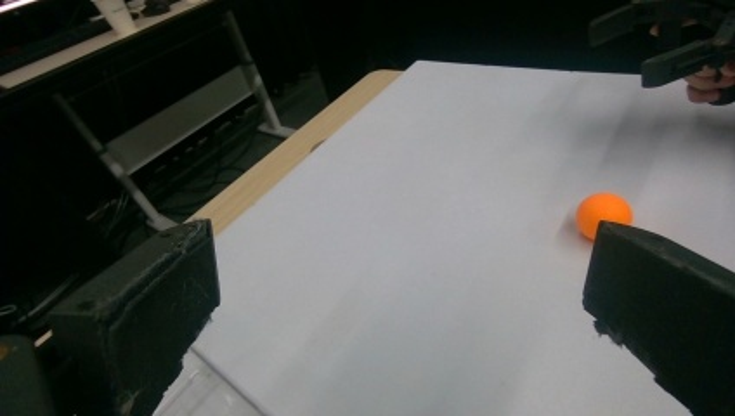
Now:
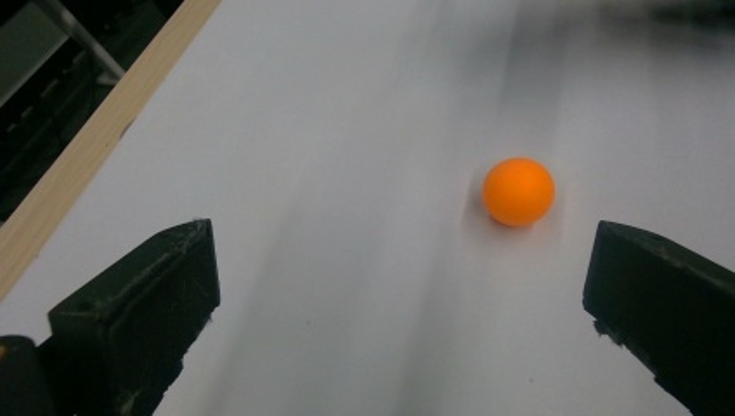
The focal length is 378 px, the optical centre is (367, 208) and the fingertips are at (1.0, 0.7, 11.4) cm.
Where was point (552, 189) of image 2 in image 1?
[630, 216]
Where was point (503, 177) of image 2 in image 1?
[591, 205]
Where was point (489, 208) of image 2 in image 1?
[579, 227]
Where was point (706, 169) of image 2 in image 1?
out of view
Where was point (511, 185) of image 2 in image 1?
[596, 210]
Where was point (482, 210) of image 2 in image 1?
[574, 229]
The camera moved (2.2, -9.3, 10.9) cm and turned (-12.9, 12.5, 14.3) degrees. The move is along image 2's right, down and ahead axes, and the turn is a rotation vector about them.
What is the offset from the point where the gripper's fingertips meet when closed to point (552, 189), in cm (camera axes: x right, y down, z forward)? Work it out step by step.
Match in image 1: (630, 216)
Lens distortion: small
Without the rotation = (630, 216) rotated by (12.9, -12.5, -14.3) degrees = (514, 83)
Shift in y = 83 - 189 = -106 px
Pixels from centre = 83 - 208 = -125 px
Depth = (focal length · move down - pixels from centre · move ahead) / shift = (378 · (-9.3) - (-125) · 10.9) / (-106) = (-3515.4 - (-1362.5)) / (-106) = -2152.9 / (-106) = 20.3 cm
Right of the camera = (x - centre x) · depth / focal length = (552 - 367) · 20.3 / 378 = 9.9 cm
Down from the camera = (y - centre y) · depth / focal length = (189 - 208) · 20.3 / 378 = -1.0 cm
From the fingertips = (right, down, depth) - fingertips = (9.9, -1.0, 20.3) - (1.0, 0.7, 11.4) = (8.9, -1.7, 8.9) cm
Would closing now pinch that exact spot? no
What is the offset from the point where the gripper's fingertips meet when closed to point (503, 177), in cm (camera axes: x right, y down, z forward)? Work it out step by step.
Match in image 1: (591, 205)
Lens distortion: small
Without the rotation = (591, 205) rotated by (12.9, -12.5, -14.3) degrees = (481, 80)
Shift in y = 80 - 177 = -97 px
Pixels from centre = 80 - 208 = -128 px
Depth = (focal length · move down - pixels from centre · move ahead) / shift = (378 · (-9.3) - (-128) · 10.9) / (-97) = (-3515.4 - (-1395.2)) / (-97) = -2120.2 / (-97) = 21.9 cm
Right of the camera = (x - centre x) · depth / focal length = (503 - 367) · 21.9 / 378 = 7.9 cm
Down from the camera = (y - centre y) · depth / focal length = (177 - 208) · 21.9 / 378 = -1.8 cm
From the fingertips = (right, down, depth) - fingertips = (7.9, -1.8, 21.9) - (1.0, 0.7, 11.4) = (6.9, -2.5, 10.5) cm
Would closing now pinch that exact spot? no
